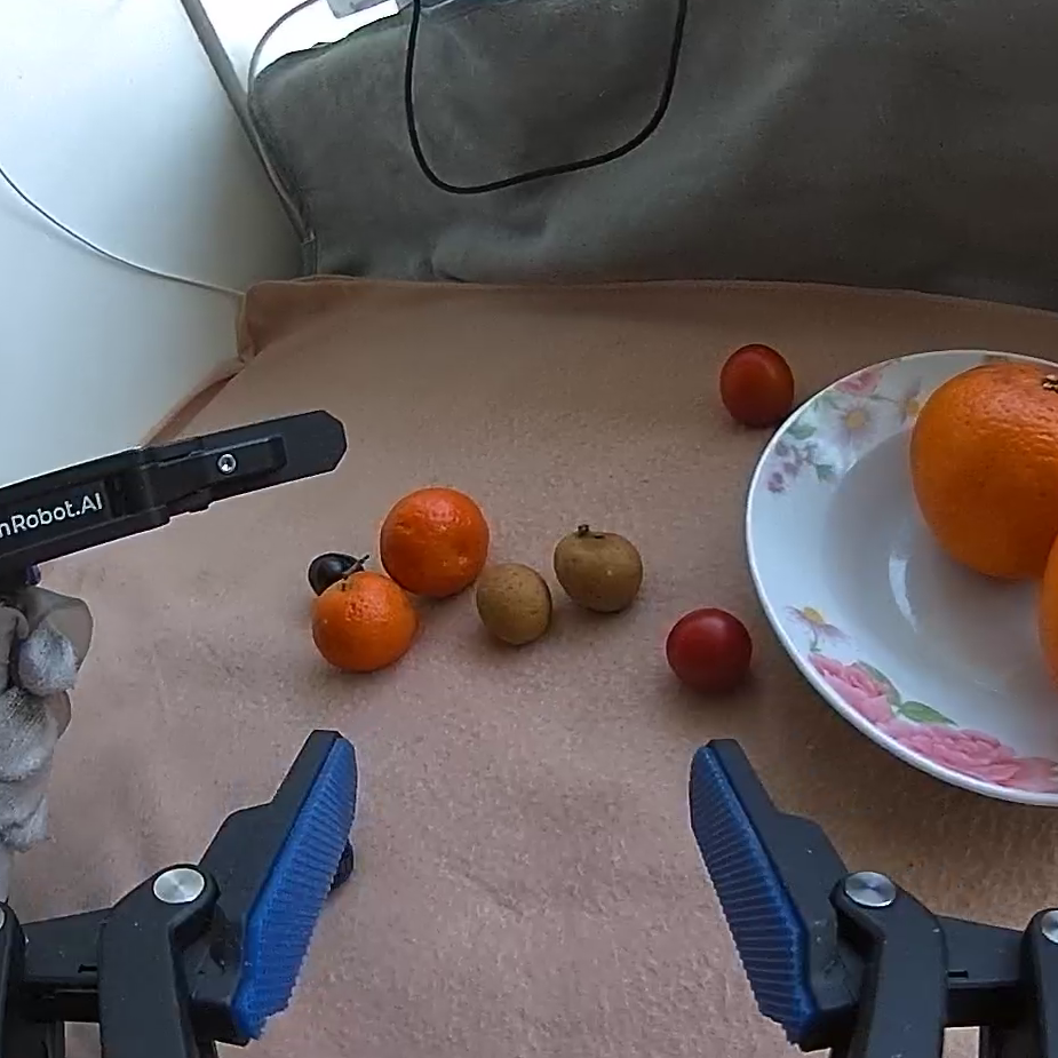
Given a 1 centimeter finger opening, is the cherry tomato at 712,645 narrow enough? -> no
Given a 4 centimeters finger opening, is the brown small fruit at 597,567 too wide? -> no
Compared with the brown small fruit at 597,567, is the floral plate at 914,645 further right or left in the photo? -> right
